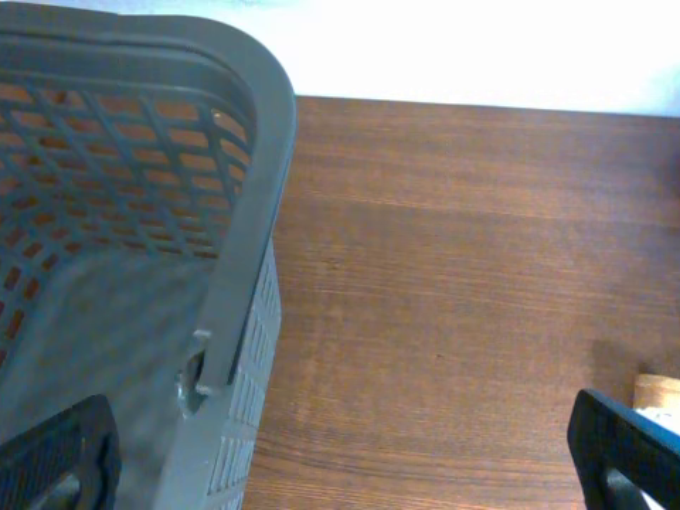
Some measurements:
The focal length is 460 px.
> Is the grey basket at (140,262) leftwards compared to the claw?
Yes
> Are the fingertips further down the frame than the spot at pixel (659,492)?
No.
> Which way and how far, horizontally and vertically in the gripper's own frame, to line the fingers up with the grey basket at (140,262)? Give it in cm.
It's 21.1 centimetres left and 14.1 centimetres down.
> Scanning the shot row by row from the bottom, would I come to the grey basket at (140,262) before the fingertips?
No.
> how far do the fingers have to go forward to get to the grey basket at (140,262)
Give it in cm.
Still 34.9 centimetres.
